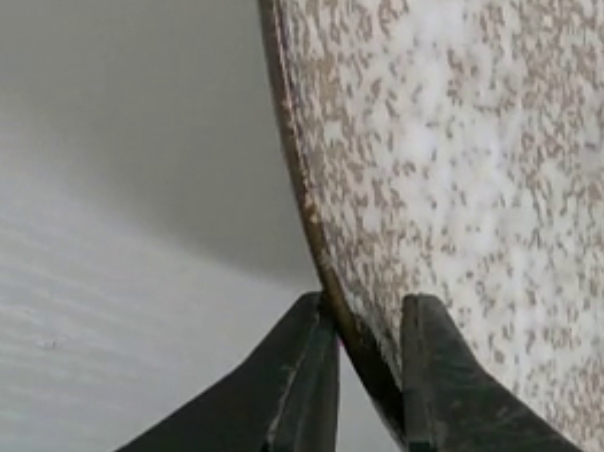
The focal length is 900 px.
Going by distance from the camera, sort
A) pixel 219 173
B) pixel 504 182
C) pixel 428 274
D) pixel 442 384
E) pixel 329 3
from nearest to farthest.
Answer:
pixel 442 384, pixel 329 3, pixel 428 274, pixel 504 182, pixel 219 173

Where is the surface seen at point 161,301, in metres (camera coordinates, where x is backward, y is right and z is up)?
(-0.246, -0.037, -0.020)

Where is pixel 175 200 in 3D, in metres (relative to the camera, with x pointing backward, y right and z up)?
(-0.245, -0.033, 0.007)

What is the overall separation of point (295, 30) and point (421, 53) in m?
0.038

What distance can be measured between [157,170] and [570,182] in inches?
4.18

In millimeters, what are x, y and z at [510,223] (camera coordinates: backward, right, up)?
(-188, 45, 1)

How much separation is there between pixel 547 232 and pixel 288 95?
0.093m

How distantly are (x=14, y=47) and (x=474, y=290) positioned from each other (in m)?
0.120

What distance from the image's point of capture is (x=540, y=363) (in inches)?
7.70

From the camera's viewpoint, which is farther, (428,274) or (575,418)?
(575,418)

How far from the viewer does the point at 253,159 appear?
25.9 cm

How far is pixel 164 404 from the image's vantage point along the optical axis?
25.0 centimetres

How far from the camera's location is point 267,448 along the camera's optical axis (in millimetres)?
84

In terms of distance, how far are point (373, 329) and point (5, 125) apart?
0.117 m

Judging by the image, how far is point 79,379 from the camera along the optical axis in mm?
235

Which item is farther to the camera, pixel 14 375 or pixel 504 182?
pixel 14 375

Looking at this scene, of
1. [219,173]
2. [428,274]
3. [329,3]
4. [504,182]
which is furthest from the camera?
[219,173]

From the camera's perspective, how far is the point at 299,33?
5.28 inches

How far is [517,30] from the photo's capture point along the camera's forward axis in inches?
7.64

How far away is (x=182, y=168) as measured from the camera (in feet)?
0.805

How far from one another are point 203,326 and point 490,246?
0.102 meters

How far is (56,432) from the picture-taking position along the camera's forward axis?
233 millimetres
